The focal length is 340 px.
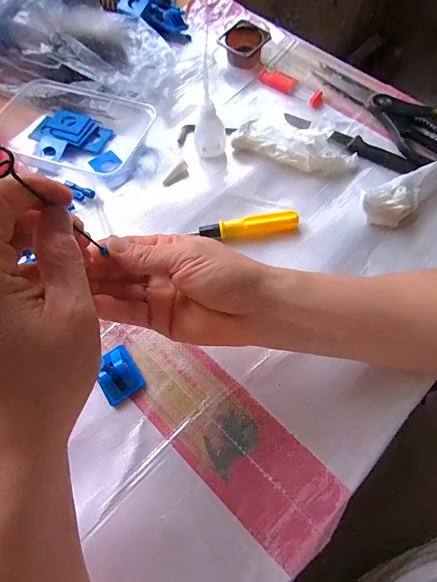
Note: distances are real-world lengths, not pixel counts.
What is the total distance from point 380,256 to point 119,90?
348 millimetres

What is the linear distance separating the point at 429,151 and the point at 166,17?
38.6cm

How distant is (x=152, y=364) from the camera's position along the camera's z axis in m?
0.308

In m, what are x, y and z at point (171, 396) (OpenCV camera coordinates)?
(-0.041, 0.091, 0.297)

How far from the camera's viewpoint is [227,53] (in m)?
0.457

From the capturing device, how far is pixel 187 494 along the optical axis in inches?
10.63

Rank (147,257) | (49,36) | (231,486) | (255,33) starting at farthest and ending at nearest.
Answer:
(255,33) → (49,36) → (231,486) → (147,257)

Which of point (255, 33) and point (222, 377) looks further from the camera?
point (255, 33)

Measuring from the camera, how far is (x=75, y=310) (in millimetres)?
158

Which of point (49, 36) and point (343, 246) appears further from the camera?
point (49, 36)

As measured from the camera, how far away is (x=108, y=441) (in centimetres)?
28.6

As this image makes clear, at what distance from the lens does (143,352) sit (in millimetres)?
312

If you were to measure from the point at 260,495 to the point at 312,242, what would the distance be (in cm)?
23.2

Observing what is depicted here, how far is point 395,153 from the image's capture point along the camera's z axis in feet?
1.257

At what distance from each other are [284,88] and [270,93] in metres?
0.018

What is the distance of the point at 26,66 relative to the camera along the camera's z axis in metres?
0.413

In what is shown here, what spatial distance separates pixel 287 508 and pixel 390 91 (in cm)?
46.6

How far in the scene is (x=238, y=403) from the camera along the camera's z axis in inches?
11.49

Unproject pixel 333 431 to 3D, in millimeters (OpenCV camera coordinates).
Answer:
(96, 118, 287)

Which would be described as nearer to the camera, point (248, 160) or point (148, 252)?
point (148, 252)

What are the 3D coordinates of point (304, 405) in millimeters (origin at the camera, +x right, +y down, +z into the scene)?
(74, 99, 295)

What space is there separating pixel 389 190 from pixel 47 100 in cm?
41.4

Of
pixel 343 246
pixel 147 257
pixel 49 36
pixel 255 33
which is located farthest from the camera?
pixel 255 33
